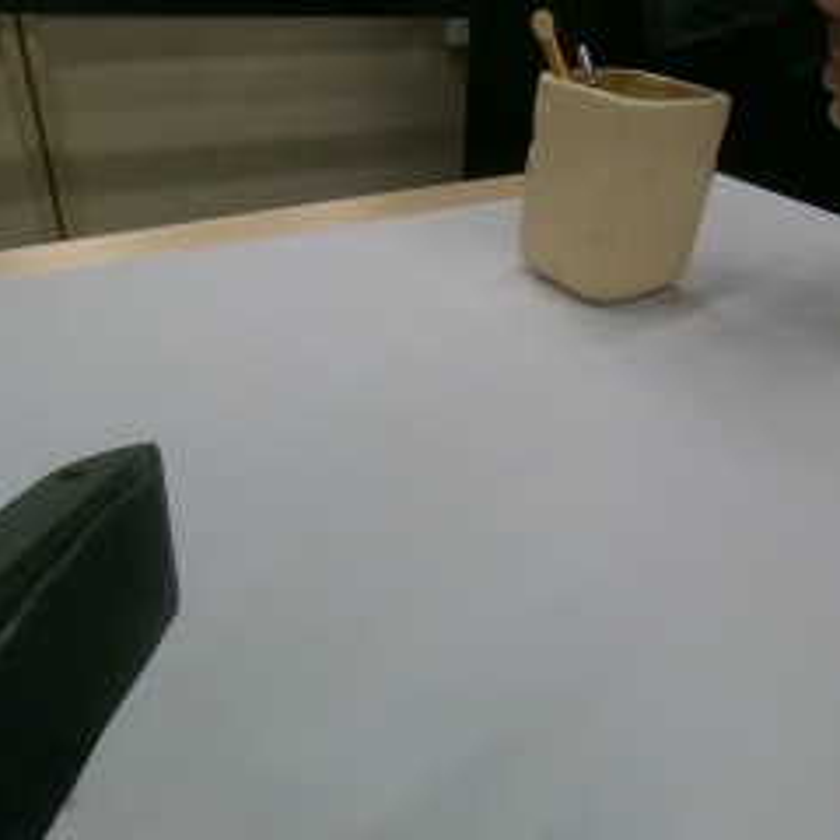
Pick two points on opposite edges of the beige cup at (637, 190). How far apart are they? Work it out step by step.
Real size ≈ 9.5 cm
Endpoints: (529, 169), (701, 203)
Size in pixels = √((701 − 529)² + (203 − 169)²) = 175 px
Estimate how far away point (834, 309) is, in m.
0.453
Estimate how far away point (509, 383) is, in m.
0.349
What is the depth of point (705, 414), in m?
0.340
